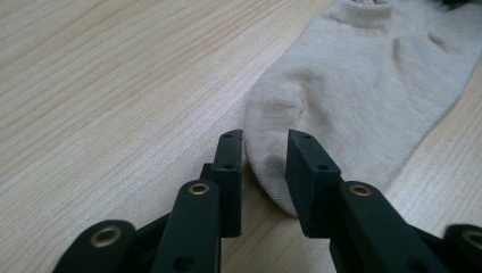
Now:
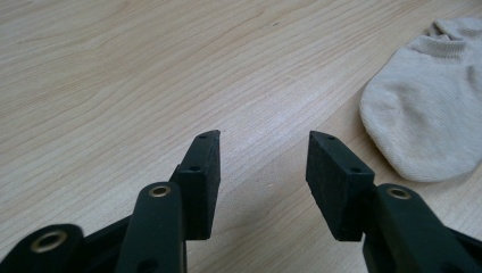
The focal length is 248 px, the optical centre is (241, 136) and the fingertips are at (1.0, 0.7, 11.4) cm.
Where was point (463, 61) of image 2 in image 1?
[389, 32]
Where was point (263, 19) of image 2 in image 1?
out of view
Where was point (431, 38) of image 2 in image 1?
[351, 2]
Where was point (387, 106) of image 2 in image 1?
[283, 104]
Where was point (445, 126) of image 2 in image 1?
[352, 131]
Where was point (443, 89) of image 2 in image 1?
[359, 74]
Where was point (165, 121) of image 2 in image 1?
out of view
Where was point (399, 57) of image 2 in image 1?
[313, 30]
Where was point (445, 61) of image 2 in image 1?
[367, 34]
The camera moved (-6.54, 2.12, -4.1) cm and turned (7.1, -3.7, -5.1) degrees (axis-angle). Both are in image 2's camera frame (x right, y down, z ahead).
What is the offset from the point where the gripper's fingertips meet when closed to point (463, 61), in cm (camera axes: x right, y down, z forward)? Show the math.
Same point in image 1: (389, 32)
Lens distortion: small
Without the rotation = (389, 32) rotated by (-7.1, 3.7, 5.1) degrees = (412, 77)
Parallax in x = 412 - 463 = -51 px
Pixels from centre = 412 - 241 = 171 px
Depth = (focal length * move right - pixels from centre * move ahead) / parallax = (248 * (-6.54) - 171 * (-4.1)) / (-51) = (-1621.92 - (-701.1)) / (-51) = -920.82 / (-51) = 18.1 cm
Right of the camera: about 16.4 cm
Down from the camera: about -5.5 cm
Offset = (right, down, depth) - fingertips = (16.4, -5.5, 18.1) - (1.0, 0.7, 11.4) = (15.4, -6.2, 6.7) cm
Between the fingers? no
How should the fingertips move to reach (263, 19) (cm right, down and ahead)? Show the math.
Same point in image 1: out of view, so can't triangulate
Depth by eye: about 22.0 cm
Right of the camera = (x - centre x) * depth / focal length = (263 - 241) * 22.0 / 248 = 2.0 cm
Down from the camera = (y - centre y) * depth / focal length = (19 - 136) * 22.0 / 248 = -10.4 cm
Offset = (right, down, depth) - fingertips = (2.0, -10.4, 22.0) - (1.0, 0.7, 11.4) = (1.0, -11.1, 10.6) cm
Between the fingers? no
